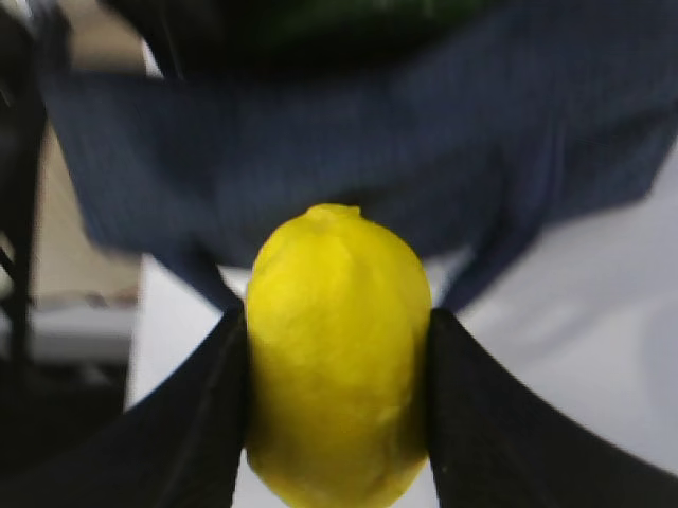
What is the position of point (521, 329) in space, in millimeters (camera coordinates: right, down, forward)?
(98, 51, 283)

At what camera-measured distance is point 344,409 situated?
3.89 inches

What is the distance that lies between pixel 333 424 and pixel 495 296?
0.21 m

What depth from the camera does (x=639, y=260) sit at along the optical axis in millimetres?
278

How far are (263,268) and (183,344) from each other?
9.98 inches

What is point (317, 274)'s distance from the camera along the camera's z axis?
101mm

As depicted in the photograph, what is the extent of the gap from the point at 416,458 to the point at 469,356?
0.096 ft

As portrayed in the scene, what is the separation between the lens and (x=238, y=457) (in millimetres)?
102

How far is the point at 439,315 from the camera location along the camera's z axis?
11.0 cm

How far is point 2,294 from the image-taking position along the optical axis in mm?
441

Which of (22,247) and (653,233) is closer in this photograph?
(653,233)

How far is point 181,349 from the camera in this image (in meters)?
0.34

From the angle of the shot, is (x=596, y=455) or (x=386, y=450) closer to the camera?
(x=596, y=455)

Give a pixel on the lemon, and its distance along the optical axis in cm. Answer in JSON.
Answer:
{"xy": [339, 355], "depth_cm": 9.8}

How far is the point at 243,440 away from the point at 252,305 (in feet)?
0.09

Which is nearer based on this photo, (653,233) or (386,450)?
(386,450)

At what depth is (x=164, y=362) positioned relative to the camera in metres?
0.34

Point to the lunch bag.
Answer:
(350, 139)

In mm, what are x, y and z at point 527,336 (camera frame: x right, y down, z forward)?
(100, 54, 281)
